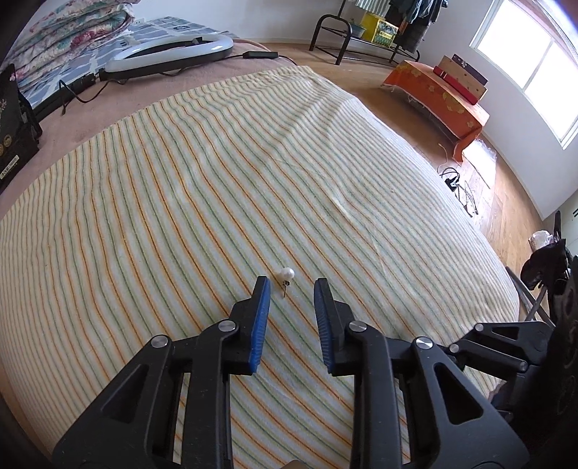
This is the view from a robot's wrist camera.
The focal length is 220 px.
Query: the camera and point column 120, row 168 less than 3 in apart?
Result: no
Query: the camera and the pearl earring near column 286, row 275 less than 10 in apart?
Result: yes
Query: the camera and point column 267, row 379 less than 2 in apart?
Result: no
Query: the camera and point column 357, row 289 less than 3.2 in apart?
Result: no
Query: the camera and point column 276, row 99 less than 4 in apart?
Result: no
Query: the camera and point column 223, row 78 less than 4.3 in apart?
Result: no
